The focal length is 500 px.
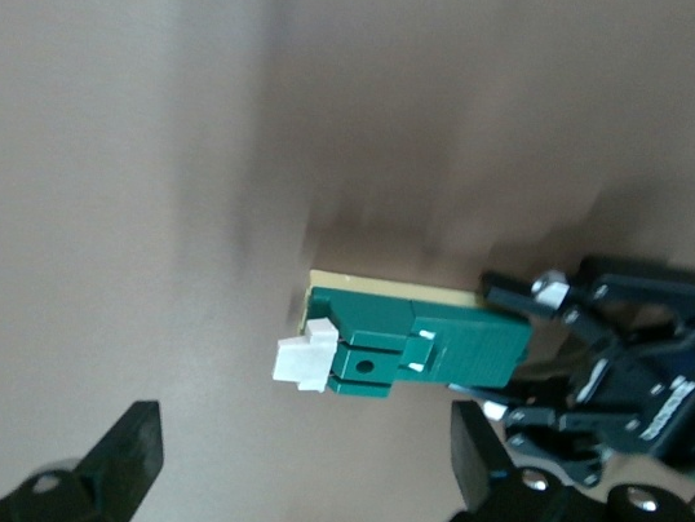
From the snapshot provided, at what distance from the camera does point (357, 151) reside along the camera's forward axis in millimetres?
231

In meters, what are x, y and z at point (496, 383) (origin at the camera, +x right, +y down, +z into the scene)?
(0.082, 0.067, 0.280)

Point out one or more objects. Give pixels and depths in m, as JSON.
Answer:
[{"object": "load switch", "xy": [417, 350], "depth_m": 0.258}]

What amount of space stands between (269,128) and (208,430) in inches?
7.74

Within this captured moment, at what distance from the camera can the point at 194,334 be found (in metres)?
0.275

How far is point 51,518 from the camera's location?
0.097 meters

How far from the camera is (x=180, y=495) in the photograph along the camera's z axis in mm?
343

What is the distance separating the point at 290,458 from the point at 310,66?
0.248m

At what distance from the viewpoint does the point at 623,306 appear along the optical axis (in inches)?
11.69

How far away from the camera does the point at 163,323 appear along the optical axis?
10.62 inches

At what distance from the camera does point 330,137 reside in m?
0.227

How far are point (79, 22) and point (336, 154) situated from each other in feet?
0.389

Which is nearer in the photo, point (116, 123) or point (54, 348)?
point (116, 123)

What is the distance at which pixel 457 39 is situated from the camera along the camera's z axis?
21.1 cm

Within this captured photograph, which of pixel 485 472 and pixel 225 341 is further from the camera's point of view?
pixel 225 341

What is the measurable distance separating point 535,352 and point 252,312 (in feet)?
0.565

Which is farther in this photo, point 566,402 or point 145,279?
point 566,402

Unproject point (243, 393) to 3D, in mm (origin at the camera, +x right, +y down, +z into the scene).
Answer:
(-62, 79, 300)
